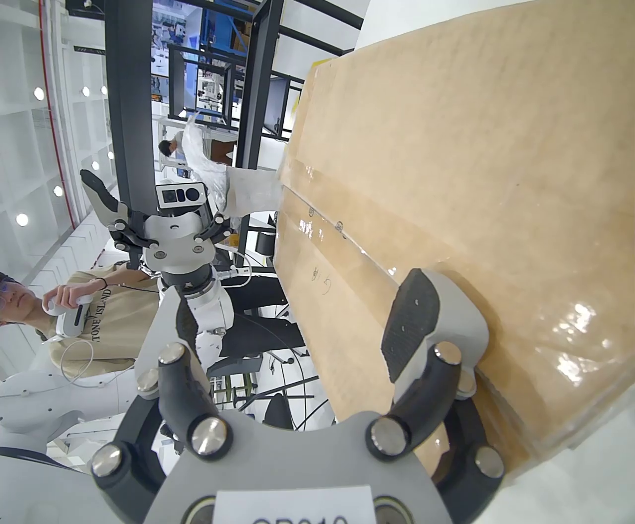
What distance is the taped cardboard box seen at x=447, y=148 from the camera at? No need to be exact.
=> It's roughly 11 cm from the lens.
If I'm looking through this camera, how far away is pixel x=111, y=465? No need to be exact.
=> The depth is 6 cm.
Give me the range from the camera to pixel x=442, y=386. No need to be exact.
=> About 6 cm.
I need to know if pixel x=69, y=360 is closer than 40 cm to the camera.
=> Nope
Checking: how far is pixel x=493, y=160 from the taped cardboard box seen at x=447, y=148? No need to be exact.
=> 2 cm
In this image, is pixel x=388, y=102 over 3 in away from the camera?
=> Yep
